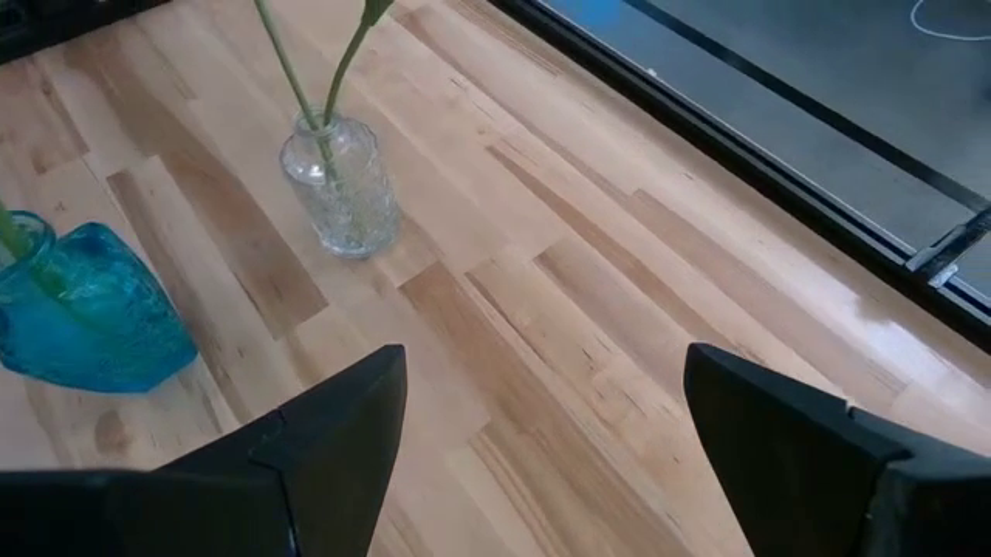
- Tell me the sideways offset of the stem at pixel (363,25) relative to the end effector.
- left: 8.0cm
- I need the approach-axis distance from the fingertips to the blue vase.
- 14.0cm
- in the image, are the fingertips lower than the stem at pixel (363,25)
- yes
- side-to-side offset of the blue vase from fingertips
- left: 22.7cm
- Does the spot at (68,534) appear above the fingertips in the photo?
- no
